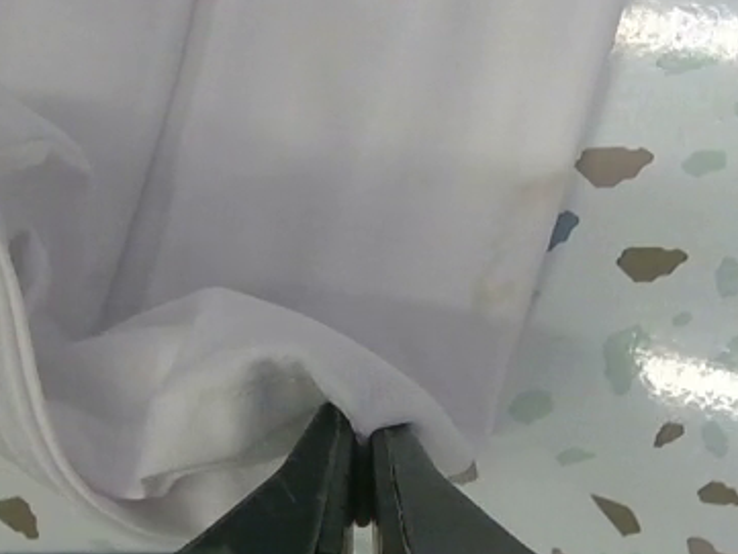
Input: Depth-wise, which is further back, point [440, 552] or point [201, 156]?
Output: point [201, 156]
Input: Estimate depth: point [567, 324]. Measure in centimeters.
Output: 24.4 centimetres
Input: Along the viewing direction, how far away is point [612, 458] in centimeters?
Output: 24.9 centimetres
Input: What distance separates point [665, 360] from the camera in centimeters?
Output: 24.0 centimetres
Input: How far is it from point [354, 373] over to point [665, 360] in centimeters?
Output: 13.8 centimetres
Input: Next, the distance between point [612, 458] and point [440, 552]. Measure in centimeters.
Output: 18.7 centimetres
